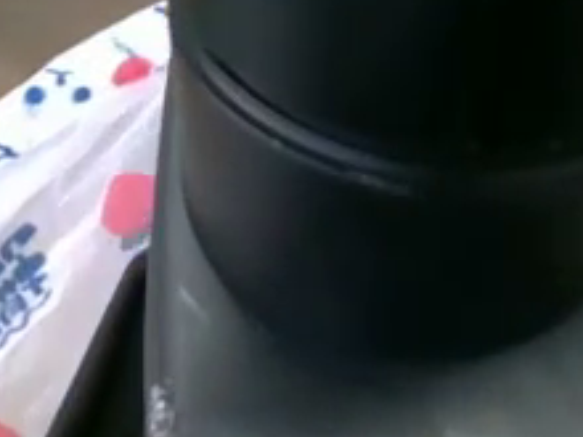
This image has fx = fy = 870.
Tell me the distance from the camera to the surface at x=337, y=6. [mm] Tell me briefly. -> The surface at x=337, y=6 sits about 49 millimeters away.
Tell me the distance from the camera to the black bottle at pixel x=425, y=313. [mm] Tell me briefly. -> The black bottle at pixel x=425, y=313 sits about 64 millimeters away.
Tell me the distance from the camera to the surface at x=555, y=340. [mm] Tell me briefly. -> The surface at x=555, y=340 sits about 71 millimeters away.
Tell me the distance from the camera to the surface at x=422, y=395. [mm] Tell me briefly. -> The surface at x=422, y=395 sits about 67 millimeters away.
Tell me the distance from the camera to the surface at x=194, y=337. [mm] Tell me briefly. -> The surface at x=194, y=337 sits about 69 millimeters away.
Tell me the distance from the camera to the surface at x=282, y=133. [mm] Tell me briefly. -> The surface at x=282, y=133 sits about 57 millimeters away.
